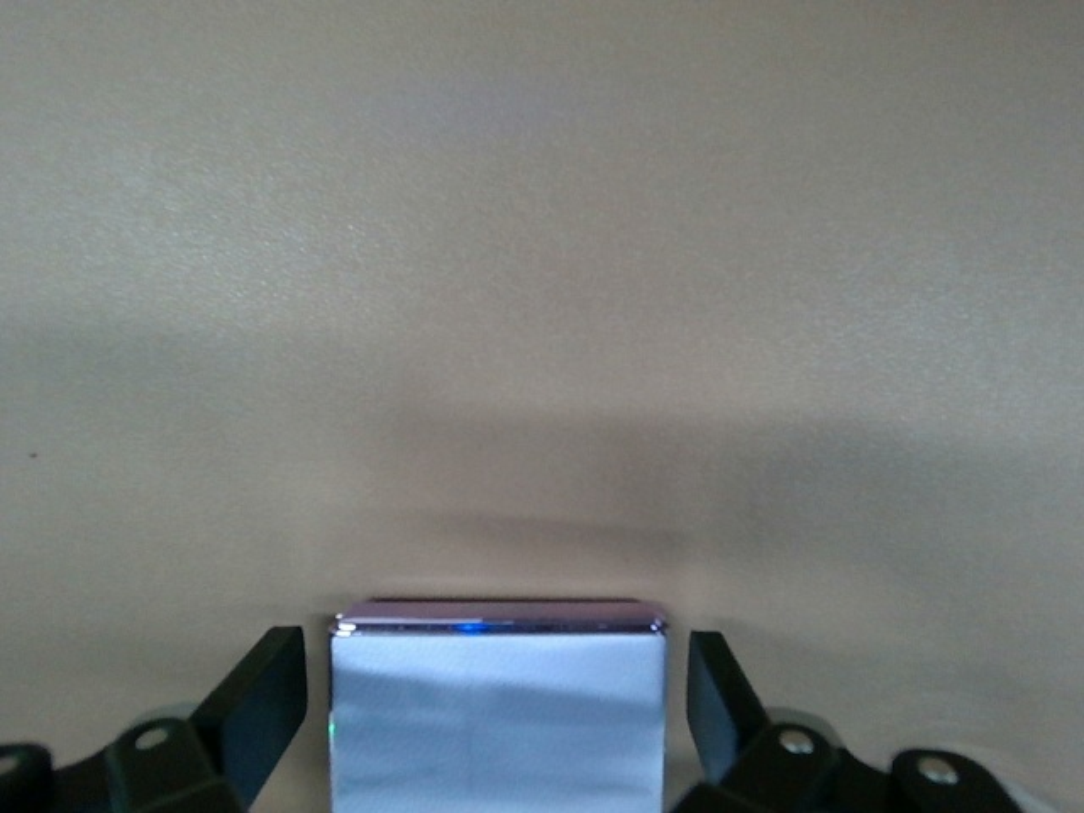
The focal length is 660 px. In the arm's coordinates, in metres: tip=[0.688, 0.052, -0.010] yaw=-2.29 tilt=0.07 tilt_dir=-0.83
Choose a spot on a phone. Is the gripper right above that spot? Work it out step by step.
Phone: pixel (497, 720)
Going straight down, the gripper lands at: (503, 647)
Gap right in the picture ≈ 0.000 m
Gap up in the picture ≈ -0.007 m
Picture right, in the arm's axes = (cos(yaw), sin(yaw)) = (cos(-2.29), sin(-2.29)) = (-0.659, -0.752)
Picture up, in the arm's axes = (-sin(yaw), cos(yaw)) = (0.752, -0.659)
Move = gap right · picture right + gap up · picture up = 0.000 · (-0.659, -0.752) + (-0.007) · (0.752, -0.659) = (-0.005, 0.005) m
New position = tip + move = (0.688, 0.052) + (-0.005, 0.005) = (0.683, 0.057) m
Distance to move = √((-0.005)² + 0.005²) = 0.007 m
Lined up (within 0.02 m)? 0.007 < 0.02, so yes
